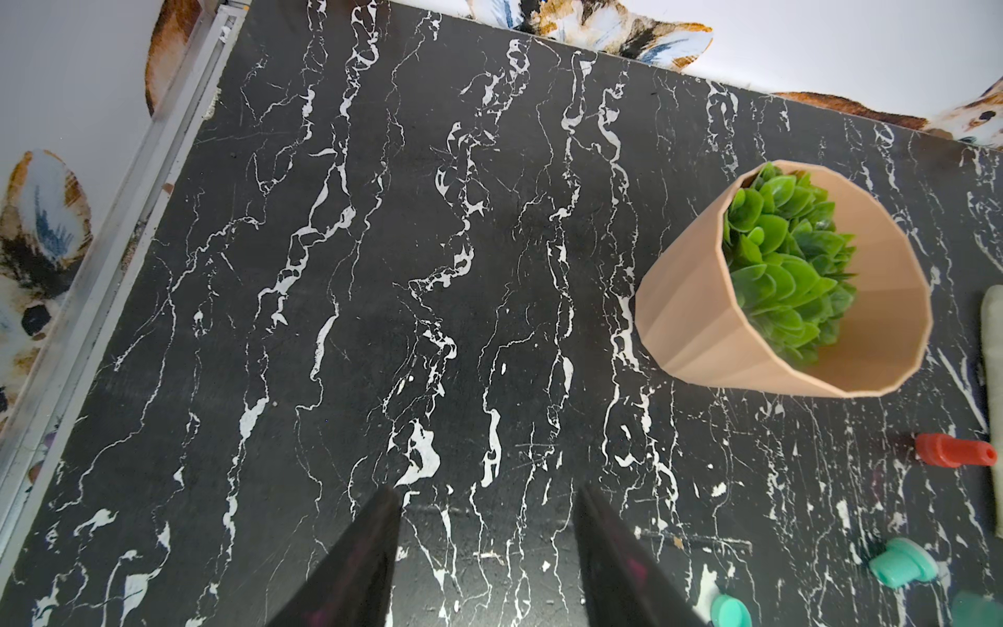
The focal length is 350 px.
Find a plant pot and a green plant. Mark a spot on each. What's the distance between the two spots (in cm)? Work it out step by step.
Plant pot: at (701, 340), depth ~ 21.8 cm
Green plant: at (789, 255), depth ~ 19.1 cm
Difference across the image ~ 5.6 cm
Depth difference = 21.8 - 19.1 = 2.7 cm
Straight-line distance = sqrt(difference across the image**2 + depth difference**2) = sqrt(5.6**2 + 2.7**2) = 6.2 cm
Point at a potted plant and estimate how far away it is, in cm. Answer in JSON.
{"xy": [844, 351], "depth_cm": 22.1}
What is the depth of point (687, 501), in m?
0.272
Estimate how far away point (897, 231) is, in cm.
21.2
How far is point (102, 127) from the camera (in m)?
0.301
